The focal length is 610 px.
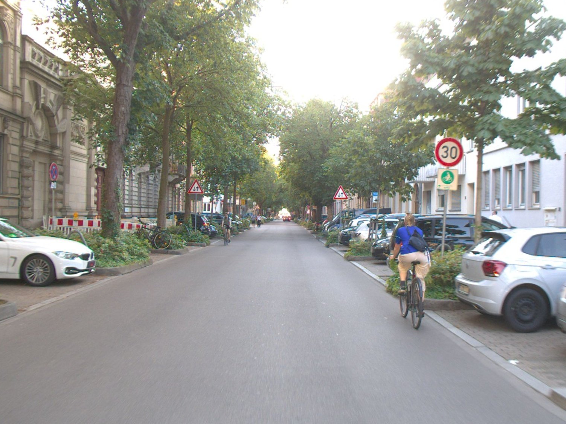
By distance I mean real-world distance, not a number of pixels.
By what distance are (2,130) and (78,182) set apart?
27.7 feet

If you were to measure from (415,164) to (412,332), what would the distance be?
1573 cm

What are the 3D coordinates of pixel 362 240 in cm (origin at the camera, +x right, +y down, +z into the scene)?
(314, 109, 2371)

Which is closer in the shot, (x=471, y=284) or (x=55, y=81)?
(x=471, y=284)

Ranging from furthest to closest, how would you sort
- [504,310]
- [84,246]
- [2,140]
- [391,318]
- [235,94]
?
[235,94], [2,140], [84,246], [391,318], [504,310]

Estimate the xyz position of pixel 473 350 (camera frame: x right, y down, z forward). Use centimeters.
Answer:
(239, 165, 751)

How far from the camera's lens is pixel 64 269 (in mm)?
13011

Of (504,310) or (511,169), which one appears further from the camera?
(511,169)

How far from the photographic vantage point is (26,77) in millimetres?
25034

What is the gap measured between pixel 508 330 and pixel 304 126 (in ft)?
121

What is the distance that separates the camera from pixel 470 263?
9202mm

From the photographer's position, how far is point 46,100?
88.3 feet

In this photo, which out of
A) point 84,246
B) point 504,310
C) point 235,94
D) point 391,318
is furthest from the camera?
point 235,94

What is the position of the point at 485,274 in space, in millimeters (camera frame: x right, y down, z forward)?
(2952, 868, 8726)

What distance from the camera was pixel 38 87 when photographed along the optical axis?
25.6 m

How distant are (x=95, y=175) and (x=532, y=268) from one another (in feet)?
94.1

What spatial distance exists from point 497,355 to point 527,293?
1.59 meters

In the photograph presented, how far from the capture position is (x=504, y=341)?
7953 mm

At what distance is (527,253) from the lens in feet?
28.2

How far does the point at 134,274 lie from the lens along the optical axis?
15958 mm

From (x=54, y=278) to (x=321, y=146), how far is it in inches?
1342

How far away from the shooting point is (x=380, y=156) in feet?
74.1

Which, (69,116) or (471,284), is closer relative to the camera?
(471,284)
